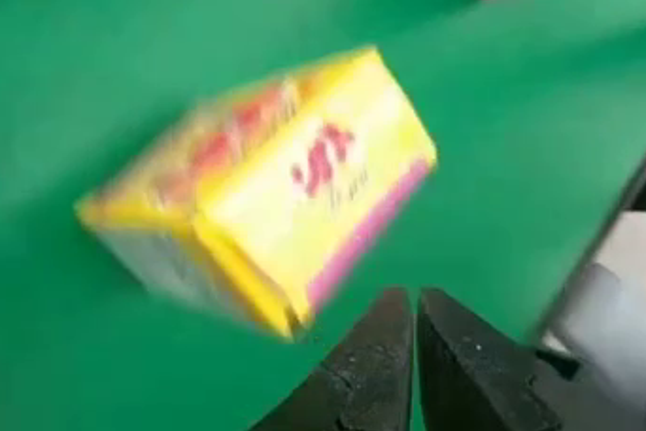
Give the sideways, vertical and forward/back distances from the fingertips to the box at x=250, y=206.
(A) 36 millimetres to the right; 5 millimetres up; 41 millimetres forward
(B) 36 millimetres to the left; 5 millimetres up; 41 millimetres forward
B
